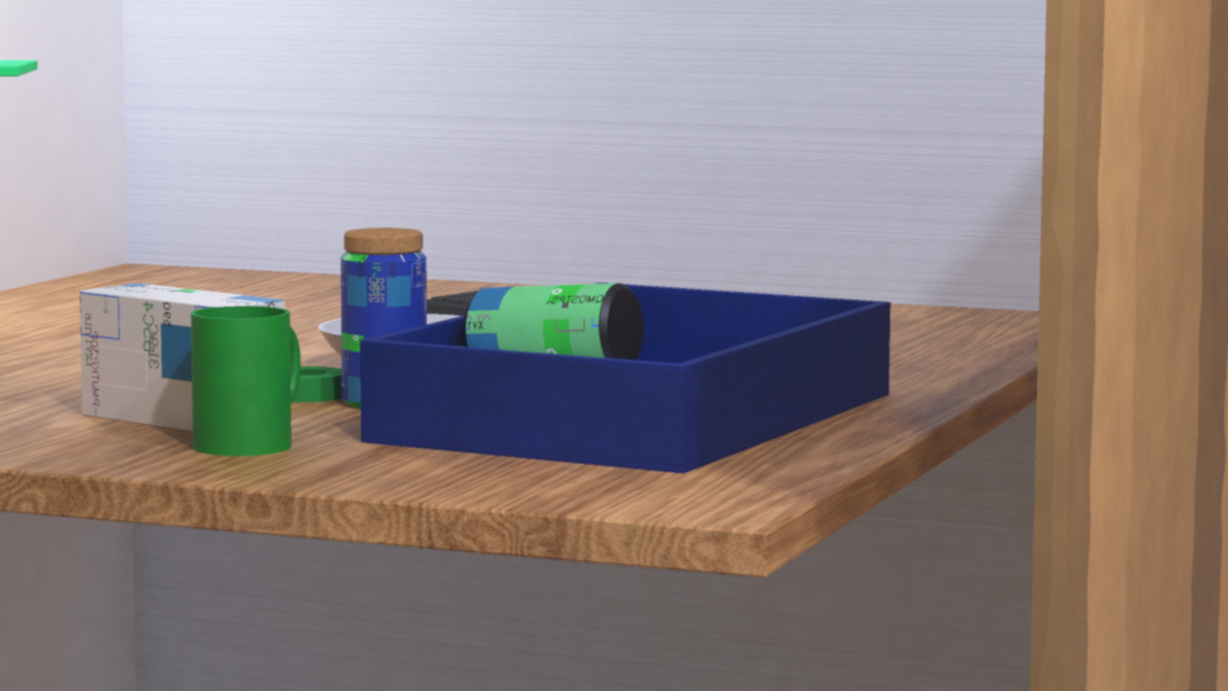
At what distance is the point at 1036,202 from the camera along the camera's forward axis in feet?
9.63

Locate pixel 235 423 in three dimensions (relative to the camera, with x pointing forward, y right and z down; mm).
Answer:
(2176, -268, 55)

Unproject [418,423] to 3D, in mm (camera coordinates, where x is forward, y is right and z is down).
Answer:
(2211, -140, 56)

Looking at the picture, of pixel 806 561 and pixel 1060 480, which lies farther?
pixel 806 561

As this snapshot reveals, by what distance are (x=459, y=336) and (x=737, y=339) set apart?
27.2 centimetres

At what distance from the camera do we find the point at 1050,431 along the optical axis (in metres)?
1.84

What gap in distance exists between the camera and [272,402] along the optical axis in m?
2.19

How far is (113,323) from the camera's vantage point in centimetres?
231.5

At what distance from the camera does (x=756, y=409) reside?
2.22 meters

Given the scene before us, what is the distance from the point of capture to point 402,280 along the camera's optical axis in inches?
92.83

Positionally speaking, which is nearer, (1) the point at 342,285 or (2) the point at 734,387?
(2) the point at 734,387

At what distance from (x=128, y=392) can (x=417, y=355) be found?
0.25 m

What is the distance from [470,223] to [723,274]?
278 mm

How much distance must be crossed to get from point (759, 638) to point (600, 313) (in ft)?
3.04

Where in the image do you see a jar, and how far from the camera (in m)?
[378,293], 2.355 m

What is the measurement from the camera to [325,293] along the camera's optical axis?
306.4 cm

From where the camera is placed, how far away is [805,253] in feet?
9.93
